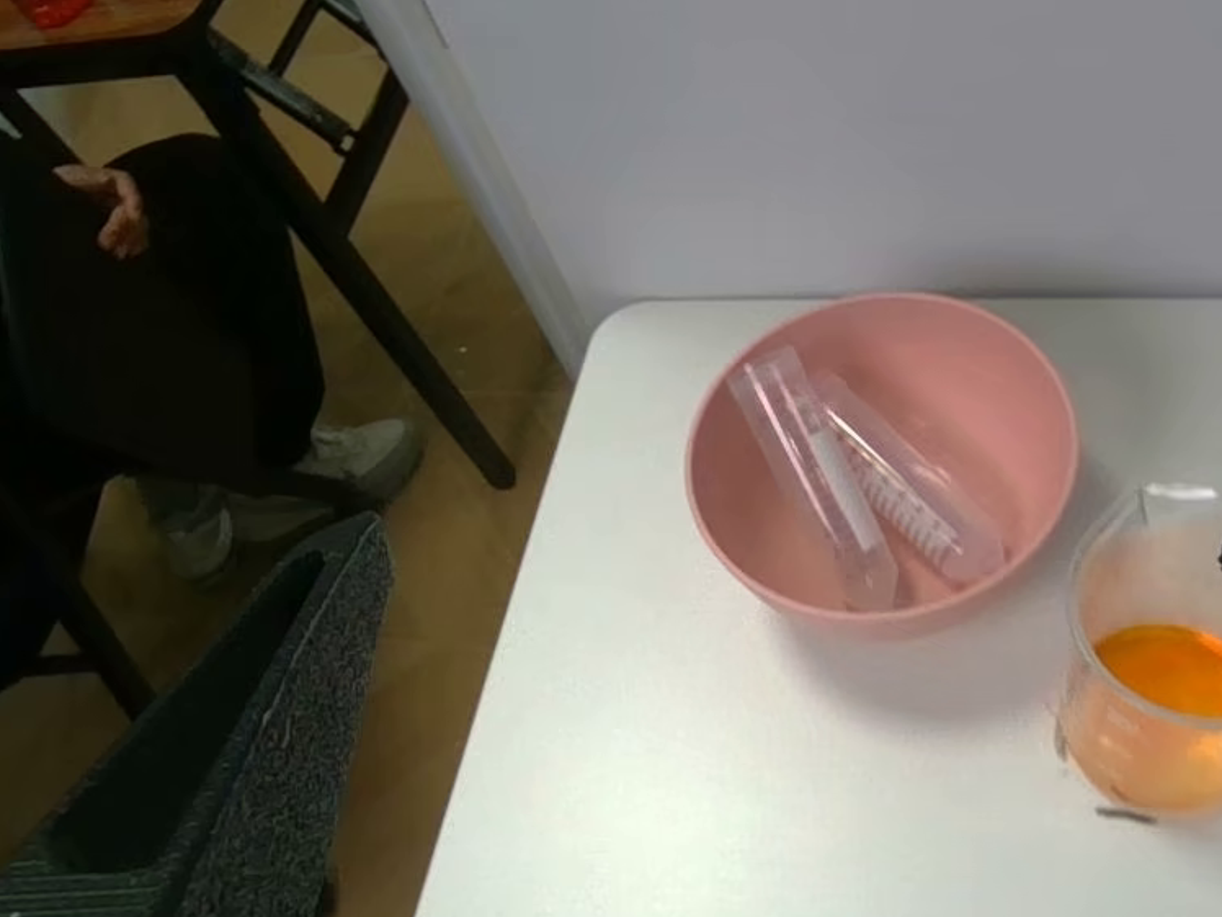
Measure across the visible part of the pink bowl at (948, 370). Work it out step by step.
Actual size ≈ 14.8 cm
Opposite edges: (740, 581), (1025, 339)
Apparent size = √((1025 - 740)² + (581 - 339)²) = 374 px
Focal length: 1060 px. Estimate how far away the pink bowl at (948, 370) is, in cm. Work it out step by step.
Distance = focal length · actual size / apparent size = 1060 · 14.8 / 374 = 41.9 cm
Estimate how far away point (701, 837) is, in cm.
43.6
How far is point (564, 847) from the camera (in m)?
0.448
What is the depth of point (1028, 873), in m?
0.398
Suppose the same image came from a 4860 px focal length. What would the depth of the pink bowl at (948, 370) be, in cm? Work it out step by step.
Distance = focal length · actual size / apparent size = 4860 · 14.8 / 374 = 192.3 cm
